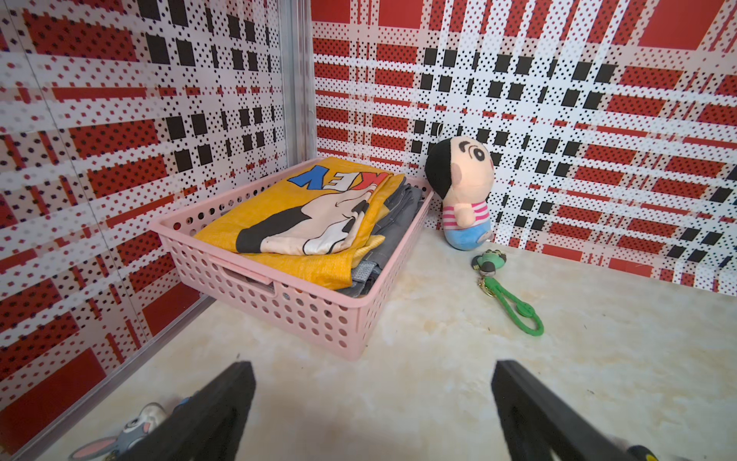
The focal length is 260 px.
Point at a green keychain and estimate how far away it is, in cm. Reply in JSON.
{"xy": [487, 263], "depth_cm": 39.1}
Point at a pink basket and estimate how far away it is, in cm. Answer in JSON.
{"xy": [331, 319], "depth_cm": 23.2}
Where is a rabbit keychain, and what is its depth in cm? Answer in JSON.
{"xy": [119, 442], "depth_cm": 16.3}
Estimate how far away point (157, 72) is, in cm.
25.7
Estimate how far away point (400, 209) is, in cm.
39.9
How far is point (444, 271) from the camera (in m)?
0.396
